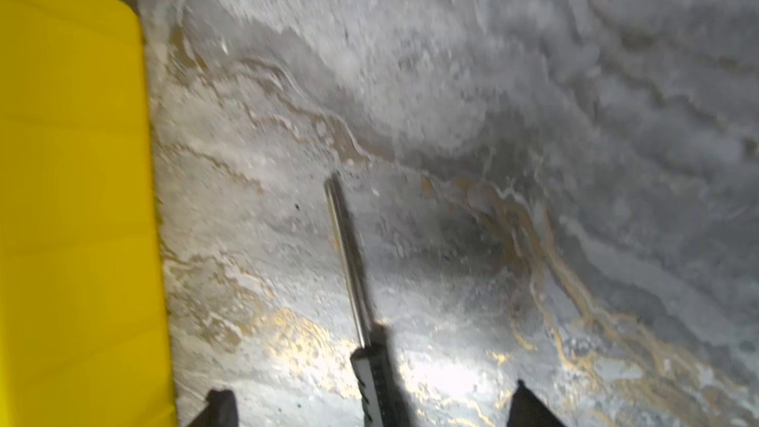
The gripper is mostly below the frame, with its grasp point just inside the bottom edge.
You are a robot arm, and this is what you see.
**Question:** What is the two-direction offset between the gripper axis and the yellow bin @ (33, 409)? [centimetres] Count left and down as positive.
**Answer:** 12.8, 3.0

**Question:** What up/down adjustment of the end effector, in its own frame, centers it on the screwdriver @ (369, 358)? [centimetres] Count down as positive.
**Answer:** 3.2

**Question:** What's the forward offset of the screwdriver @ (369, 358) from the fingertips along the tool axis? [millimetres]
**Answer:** 47

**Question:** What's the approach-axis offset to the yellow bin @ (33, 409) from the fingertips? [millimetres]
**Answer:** 22

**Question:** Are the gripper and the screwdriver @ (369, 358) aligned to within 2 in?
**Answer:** yes

